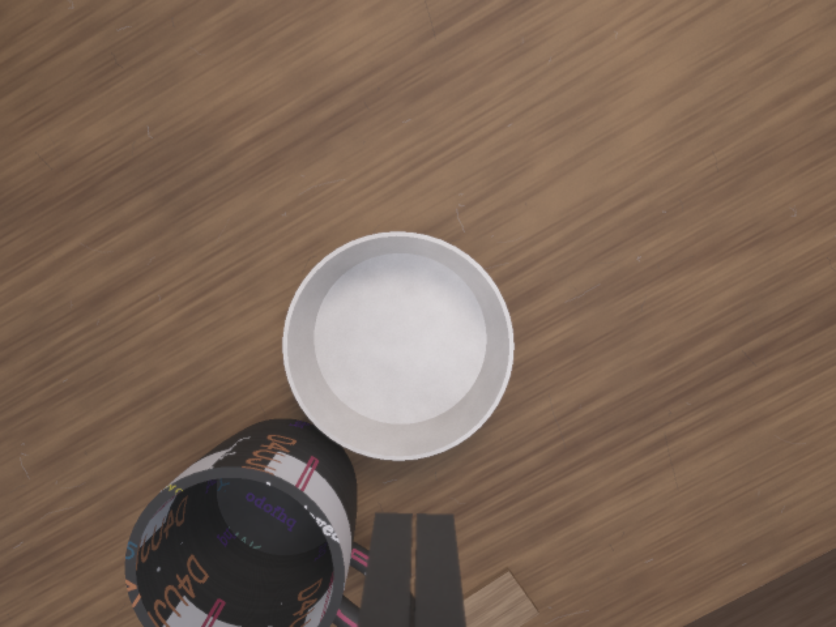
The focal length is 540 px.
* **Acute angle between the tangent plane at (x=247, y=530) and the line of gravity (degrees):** 90
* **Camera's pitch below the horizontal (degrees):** 85
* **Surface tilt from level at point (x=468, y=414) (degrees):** 75
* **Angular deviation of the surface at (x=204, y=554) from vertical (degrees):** 3
